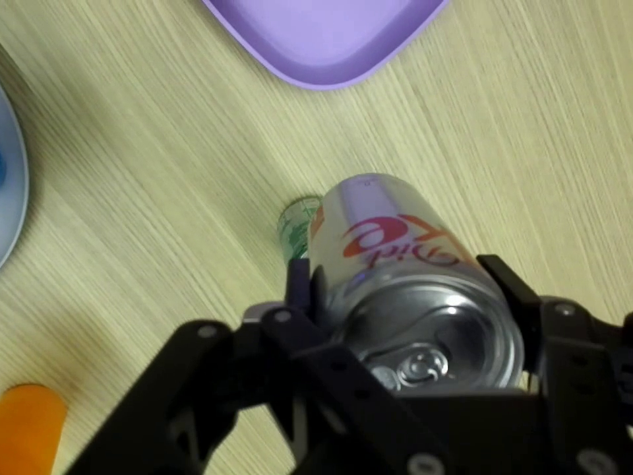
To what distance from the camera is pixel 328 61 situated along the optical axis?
14.32 inches

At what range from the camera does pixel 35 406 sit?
393mm

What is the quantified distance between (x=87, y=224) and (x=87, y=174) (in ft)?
0.133

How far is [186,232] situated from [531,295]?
1.007 feet

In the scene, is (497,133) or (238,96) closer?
(238,96)

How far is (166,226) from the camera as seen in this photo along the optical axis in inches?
15.33

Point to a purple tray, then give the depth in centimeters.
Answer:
[321,59], 36.2 centimeters

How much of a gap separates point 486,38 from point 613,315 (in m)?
0.321

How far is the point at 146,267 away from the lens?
399mm

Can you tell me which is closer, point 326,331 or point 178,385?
point 178,385

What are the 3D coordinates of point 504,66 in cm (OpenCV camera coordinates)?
(15.0, -13.7, 39.2)

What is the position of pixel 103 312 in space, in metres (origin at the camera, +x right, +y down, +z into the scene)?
(-0.182, 0.064, 0.407)

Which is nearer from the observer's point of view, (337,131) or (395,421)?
(395,421)

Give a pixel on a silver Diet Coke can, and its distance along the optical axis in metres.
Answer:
(400,227), 0.152 metres

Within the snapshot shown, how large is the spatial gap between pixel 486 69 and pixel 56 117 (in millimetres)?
331

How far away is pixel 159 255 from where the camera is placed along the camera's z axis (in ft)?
1.302

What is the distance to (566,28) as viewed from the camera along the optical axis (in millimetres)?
390

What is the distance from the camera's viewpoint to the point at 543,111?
41.2 centimetres

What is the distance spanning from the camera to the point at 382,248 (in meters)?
0.141
